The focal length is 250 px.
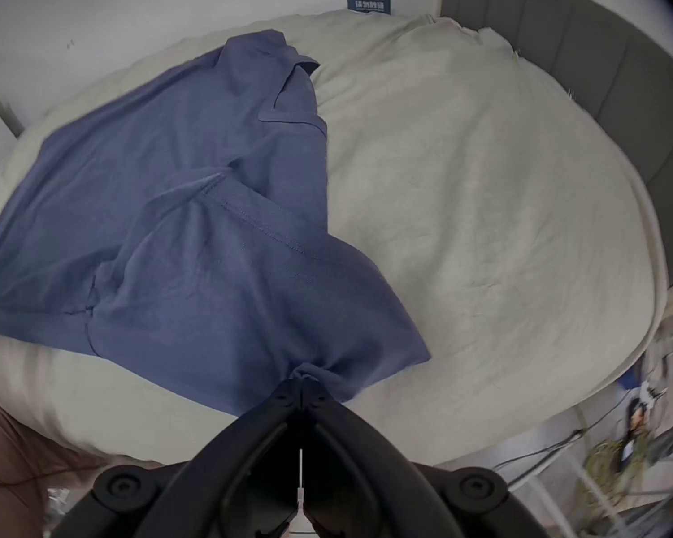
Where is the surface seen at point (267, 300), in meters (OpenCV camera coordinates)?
(-0.039, 0.018, 0.141)

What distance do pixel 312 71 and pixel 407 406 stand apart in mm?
367

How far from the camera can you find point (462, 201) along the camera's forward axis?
7.45 inches

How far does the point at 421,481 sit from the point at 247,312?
0.123 m

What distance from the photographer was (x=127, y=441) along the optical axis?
0.350ft

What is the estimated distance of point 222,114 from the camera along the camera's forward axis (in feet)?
0.759

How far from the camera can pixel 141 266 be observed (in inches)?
5.55

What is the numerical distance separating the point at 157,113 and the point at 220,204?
24.1cm

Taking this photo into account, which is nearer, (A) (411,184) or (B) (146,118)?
(A) (411,184)

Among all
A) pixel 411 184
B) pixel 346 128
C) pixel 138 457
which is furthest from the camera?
pixel 346 128

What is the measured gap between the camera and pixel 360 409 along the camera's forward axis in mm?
131

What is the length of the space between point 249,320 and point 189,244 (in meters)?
0.068

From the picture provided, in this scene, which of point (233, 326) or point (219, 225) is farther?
point (219, 225)

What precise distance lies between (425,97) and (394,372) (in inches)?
11.99

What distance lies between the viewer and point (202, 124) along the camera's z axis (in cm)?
22.6

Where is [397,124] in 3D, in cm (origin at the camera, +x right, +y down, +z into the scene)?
(6.5, -14.6, 23.0)

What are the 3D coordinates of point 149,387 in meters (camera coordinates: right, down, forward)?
(-0.118, 0.077, 0.122)

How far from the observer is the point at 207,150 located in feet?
0.677

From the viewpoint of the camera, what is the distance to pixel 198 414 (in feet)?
0.393

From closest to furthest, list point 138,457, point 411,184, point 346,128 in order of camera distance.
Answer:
point 138,457, point 411,184, point 346,128

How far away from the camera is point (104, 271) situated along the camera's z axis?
149 mm

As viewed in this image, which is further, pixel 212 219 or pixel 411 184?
pixel 411 184

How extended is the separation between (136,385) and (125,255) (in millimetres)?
102
